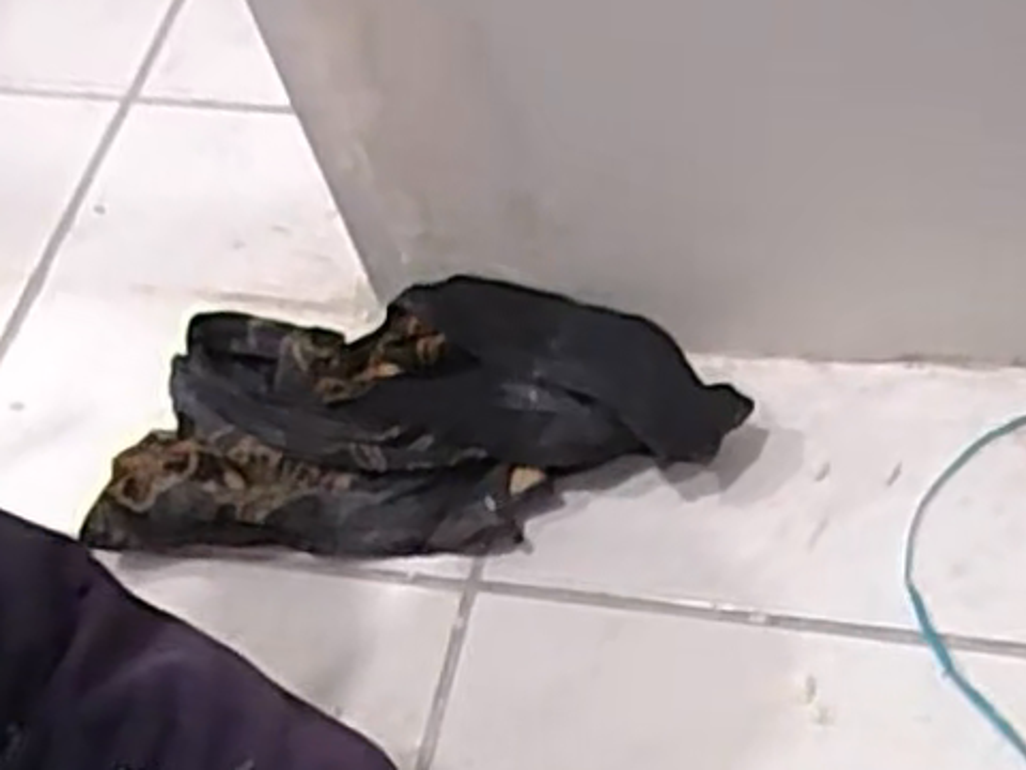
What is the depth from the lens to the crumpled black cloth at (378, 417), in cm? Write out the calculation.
Edge pixels: (121, 452), (748, 417)
Actual size across the view ≈ 31.5 cm
Size in the image = √((748 - 121)² + (452 - 417)²) = 628 px
Focal length ≈ 1400 px
Depth = focal length × actual size / size in the image = 1400 × 31.5 / 628 = 70.2 cm
